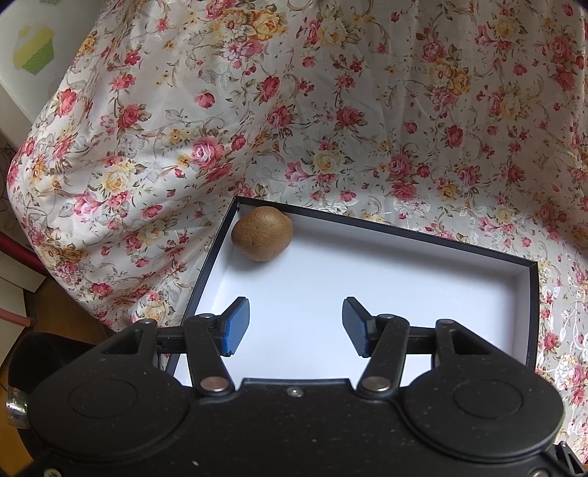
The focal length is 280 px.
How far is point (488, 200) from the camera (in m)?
0.274
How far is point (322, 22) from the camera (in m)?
0.189
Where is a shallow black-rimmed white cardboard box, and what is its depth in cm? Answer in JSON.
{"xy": [419, 277], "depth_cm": 24.8}
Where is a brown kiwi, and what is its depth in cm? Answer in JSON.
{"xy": [262, 234], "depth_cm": 23.7}
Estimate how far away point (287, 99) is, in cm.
24.5
